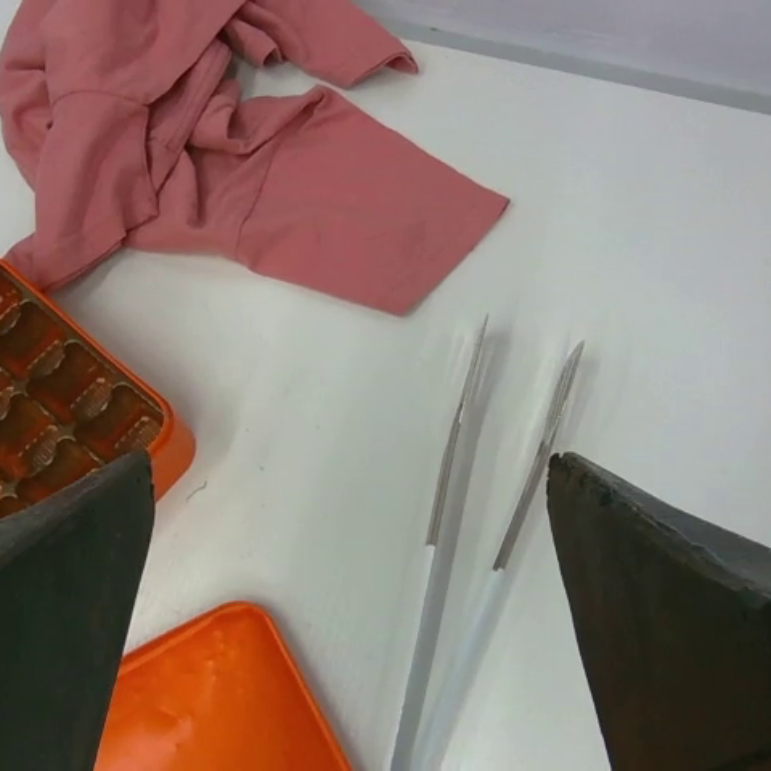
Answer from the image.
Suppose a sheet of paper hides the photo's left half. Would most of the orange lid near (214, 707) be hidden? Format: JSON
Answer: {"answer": "yes"}
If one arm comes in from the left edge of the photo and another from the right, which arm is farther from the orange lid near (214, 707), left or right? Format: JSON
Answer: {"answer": "right"}
